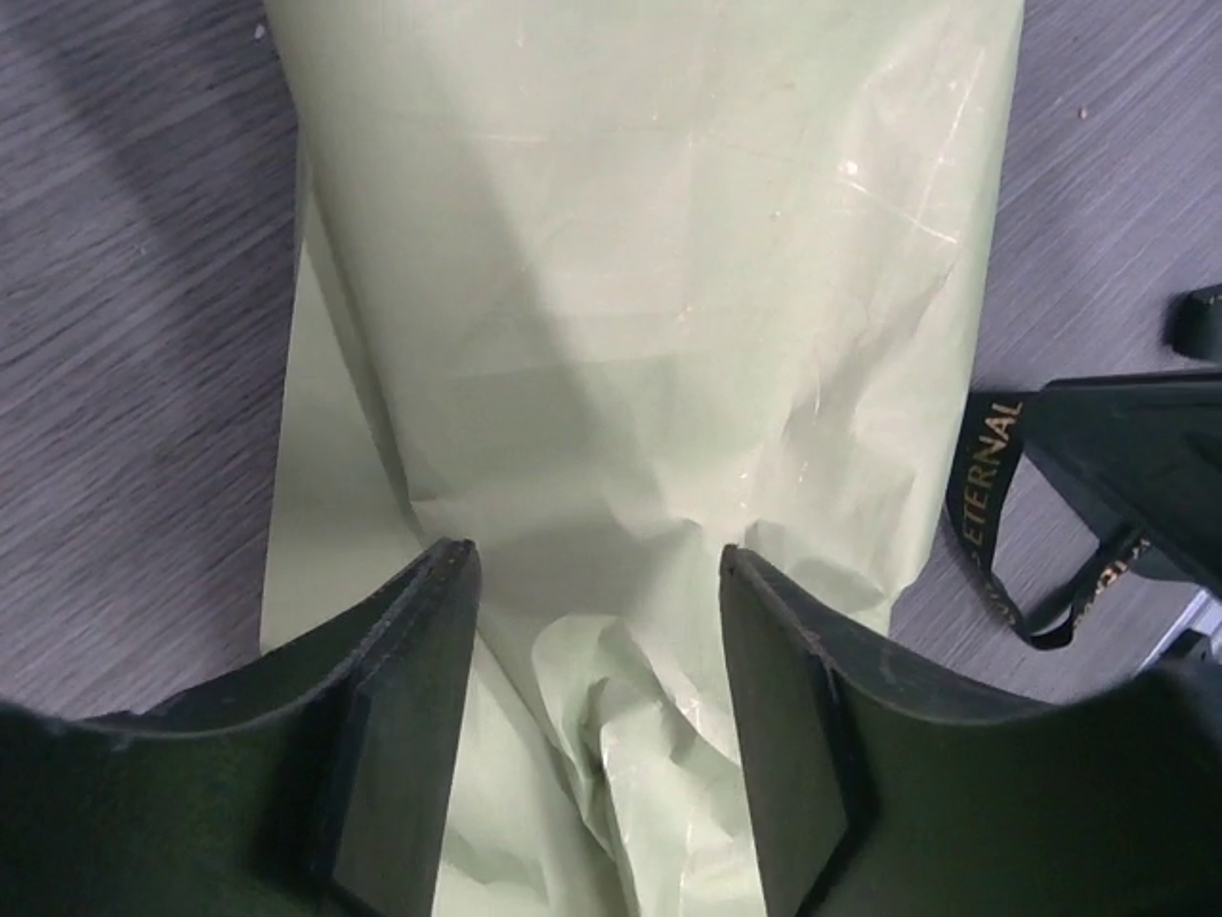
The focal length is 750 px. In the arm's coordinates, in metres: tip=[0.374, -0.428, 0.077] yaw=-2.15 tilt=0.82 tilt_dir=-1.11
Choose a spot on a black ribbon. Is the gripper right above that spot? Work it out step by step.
Black ribbon: pixel (990, 438)
Spot straight below the gripper: (566, 537)
Offset right in the image ~ 0.182 m
Offset up in the image ~ 0.004 m
Image right, in the arm's axes = (cos(yaw), sin(yaw)) = (cos(-2.15), sin(-2.15)) = (-0.547, -0.837)
Image up, in the arm's axes = (-sin(yaw), cos(yaw)) = (0.837, -0.547)
Move = offset right * image right + offset up * image up = 0.182 * (-0.547, -0.837) + 0.004 * (0.837, -0.547) = (-0.096, -0.155) m
Goal = tip + move = (0.374, -0.428) + (-0.096, -0.155) = (0.278, -0.583) m
Distance to move = sqrt((-0.096)**2 + (-0.155)**2) = 0.182 m
Lined up (within 0.02 m)? 0.182 >= 0.02, so no
